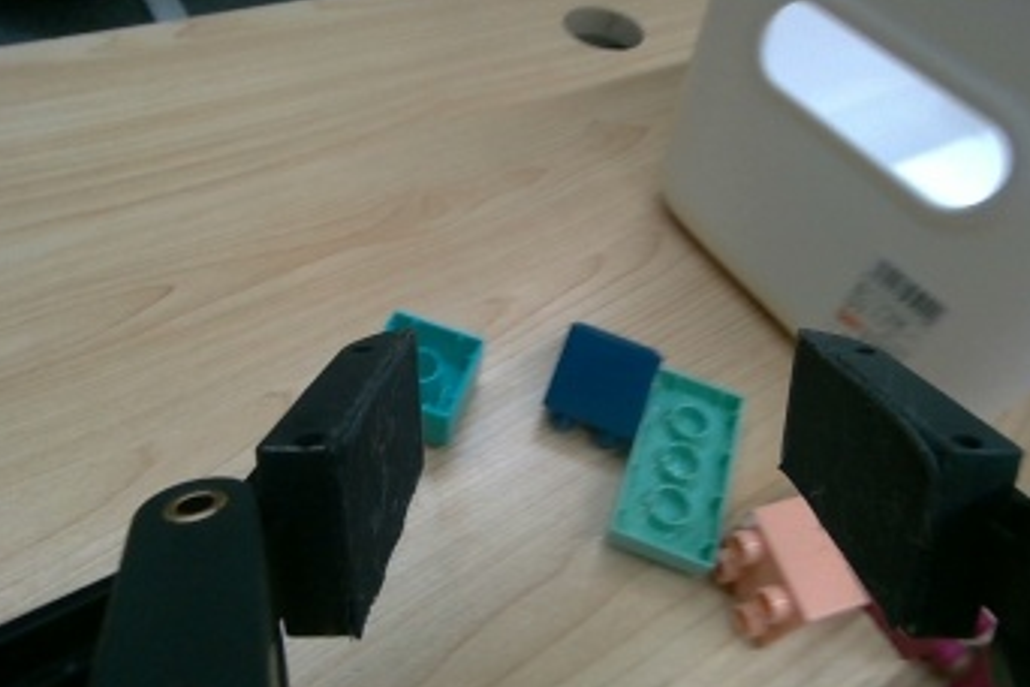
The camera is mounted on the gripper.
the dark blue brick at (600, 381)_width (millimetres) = 30
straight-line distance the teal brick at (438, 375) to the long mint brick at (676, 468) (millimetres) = 82
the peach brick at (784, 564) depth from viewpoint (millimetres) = 173
